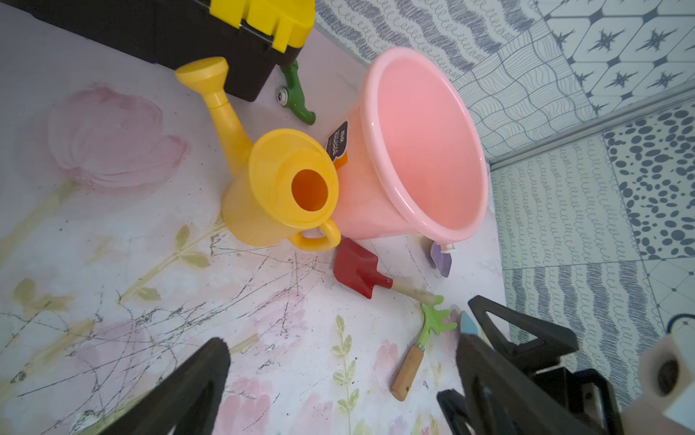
Is 'go right' good advice for getting the gripper to the green rake at column 433, row 323, judging by the camera view?
yes

In the camera image, if the gripper moves a little to the left, is it moving away from or toward the green rake at column 433, row 323?
away from

